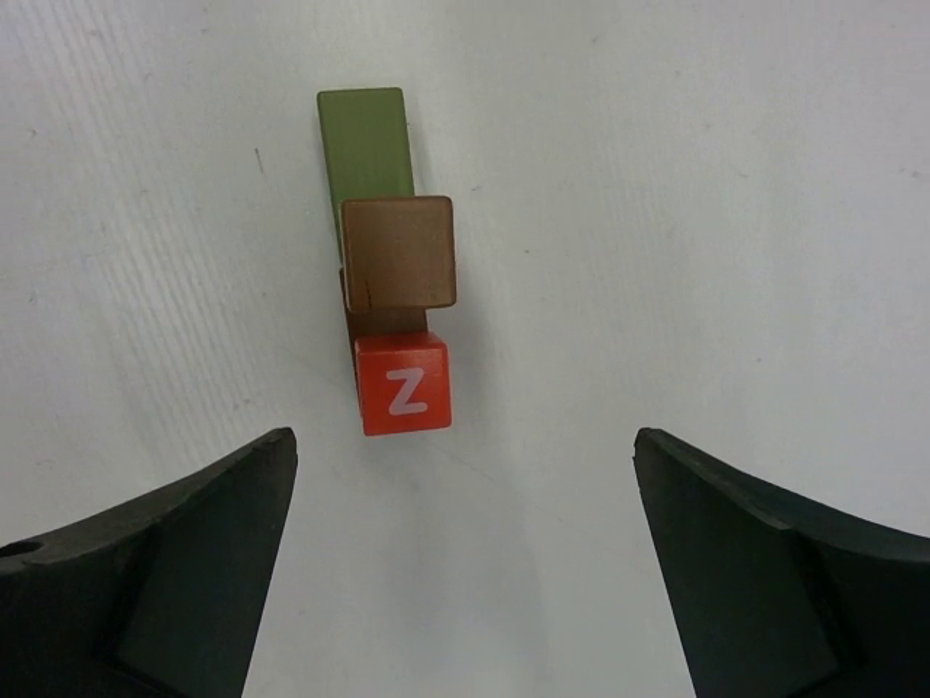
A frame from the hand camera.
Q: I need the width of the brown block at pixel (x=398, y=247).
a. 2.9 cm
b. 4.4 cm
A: a.
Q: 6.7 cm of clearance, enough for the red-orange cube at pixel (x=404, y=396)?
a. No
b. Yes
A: b.
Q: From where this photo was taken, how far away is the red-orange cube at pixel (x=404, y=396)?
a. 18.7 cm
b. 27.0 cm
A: a.
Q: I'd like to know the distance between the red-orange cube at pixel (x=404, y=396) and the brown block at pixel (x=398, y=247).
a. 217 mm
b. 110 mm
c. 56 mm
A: c.
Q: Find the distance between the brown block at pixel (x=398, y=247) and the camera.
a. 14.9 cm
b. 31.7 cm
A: a.
